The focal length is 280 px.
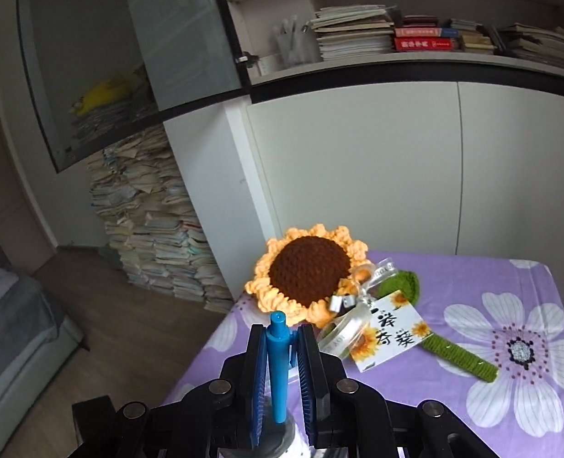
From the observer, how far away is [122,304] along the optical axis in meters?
1.464

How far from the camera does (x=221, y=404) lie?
0.223 ft

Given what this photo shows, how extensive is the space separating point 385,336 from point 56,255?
375.1 centimetres

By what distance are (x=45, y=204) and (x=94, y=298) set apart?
75.47 inches

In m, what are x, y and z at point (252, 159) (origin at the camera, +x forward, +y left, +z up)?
(0.753, 0.080, 0.191)

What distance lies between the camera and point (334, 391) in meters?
0.073

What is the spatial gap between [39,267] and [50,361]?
2.547 metres

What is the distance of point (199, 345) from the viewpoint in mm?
1086

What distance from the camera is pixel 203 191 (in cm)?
82.1

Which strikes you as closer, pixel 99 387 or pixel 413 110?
pixel 413 110

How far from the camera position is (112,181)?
1163 mm

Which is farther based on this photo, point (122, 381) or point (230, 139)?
point (122, 381)

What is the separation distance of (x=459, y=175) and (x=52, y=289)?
2.938 m

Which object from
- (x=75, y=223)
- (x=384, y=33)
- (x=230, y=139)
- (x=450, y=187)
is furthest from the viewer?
(x=75, y=223)

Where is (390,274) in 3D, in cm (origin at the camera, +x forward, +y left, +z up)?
(39.9, -16.4, -6.6)

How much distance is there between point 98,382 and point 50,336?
331 millimetres

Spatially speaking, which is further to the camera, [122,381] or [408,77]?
[122,381]

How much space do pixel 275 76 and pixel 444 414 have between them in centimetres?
72.5

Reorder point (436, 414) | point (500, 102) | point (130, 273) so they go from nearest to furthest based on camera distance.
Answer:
1. point (436, 414)
2. point (500, 102)
3. point (130, 273)

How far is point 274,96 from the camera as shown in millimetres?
664

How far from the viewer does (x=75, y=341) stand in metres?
1.073

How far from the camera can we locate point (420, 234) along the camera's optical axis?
0.684 metres

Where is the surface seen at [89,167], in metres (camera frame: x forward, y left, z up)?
(1.173, 0.974, 0.340)
